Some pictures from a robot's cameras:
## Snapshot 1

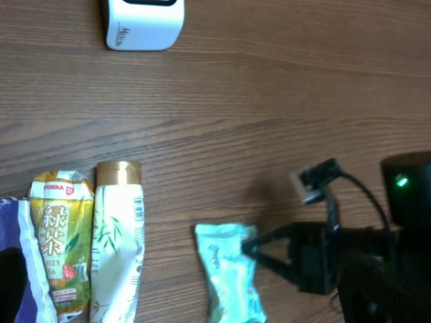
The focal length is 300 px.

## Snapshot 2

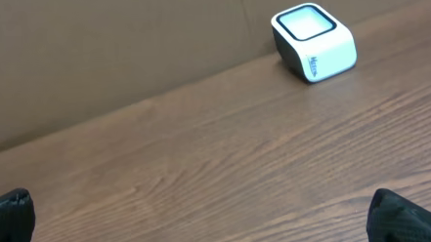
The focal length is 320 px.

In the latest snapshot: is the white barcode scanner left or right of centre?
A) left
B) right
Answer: B) right
